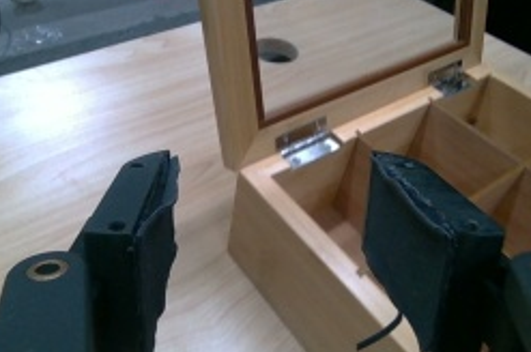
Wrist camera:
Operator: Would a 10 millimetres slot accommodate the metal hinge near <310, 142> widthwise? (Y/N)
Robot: N
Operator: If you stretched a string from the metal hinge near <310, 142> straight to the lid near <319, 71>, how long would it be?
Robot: My estimate is 48 millimetres.
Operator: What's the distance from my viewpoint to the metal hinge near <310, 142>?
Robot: It's about 267 millimetres away.
